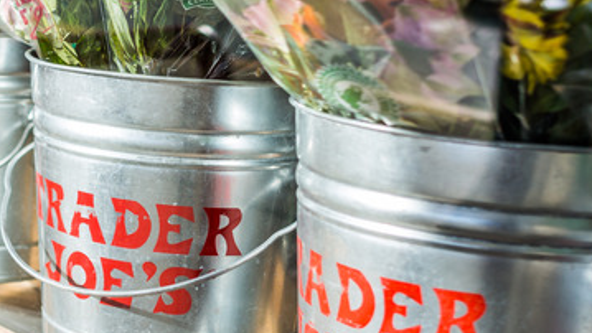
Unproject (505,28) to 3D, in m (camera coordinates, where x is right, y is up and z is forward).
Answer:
(0.13, 0.08, 0.63)

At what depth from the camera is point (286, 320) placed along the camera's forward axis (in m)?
1.00

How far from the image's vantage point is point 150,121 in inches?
35.5

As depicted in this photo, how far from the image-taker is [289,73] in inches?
30.5

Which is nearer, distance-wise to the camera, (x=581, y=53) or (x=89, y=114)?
(x=581, y=53)

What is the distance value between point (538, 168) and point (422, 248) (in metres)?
0.09

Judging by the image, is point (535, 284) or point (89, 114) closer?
point (535, 284)

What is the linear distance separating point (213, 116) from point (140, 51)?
98mm

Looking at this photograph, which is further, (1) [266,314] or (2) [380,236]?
(1) [266,314]

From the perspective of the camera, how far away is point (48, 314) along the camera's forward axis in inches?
41.4

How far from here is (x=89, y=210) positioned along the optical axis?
0.95 metres

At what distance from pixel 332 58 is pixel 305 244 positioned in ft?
0.55

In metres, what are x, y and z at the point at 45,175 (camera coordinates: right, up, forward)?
(-0.25, -0.01, 1.00)

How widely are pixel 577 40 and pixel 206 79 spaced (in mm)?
366

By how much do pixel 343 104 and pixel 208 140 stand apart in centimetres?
20

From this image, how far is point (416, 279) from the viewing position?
71cm

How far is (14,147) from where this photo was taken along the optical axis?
1238mm

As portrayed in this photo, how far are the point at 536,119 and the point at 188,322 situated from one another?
425mm

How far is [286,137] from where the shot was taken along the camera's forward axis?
36.7 inches

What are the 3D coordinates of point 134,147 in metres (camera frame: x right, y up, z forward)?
(-0.15, 0.02, 0.91)

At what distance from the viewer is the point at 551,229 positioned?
0.67m
